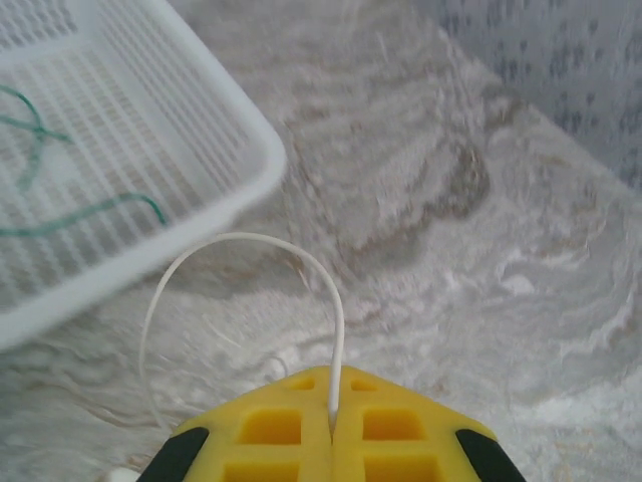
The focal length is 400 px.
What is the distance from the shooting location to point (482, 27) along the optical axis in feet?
1.882

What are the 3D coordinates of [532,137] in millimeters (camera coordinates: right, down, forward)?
(253, -128, 480)

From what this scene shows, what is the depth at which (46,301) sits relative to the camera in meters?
0.200

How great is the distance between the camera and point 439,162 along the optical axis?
43.4 centimetres

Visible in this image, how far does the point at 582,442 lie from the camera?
322 millimetres

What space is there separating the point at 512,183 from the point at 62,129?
0.461 meters

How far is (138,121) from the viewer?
380 millimetres

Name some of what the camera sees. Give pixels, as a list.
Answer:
- white cable (242, 238)

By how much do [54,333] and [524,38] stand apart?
0.640 meters

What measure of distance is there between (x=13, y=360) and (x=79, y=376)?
0.154 feet

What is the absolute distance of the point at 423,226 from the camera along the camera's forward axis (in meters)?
0.391

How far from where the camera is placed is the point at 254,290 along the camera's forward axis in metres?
0.331

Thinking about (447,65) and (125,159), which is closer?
(125,159)

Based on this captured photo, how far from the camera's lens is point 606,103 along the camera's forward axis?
50.5 cm

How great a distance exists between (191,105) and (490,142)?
1.097ft

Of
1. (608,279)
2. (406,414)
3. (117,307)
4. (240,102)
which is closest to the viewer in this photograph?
(406,414)

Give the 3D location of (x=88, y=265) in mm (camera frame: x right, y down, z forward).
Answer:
(-188, 19, 310)

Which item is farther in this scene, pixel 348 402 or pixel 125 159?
pixel 125 159
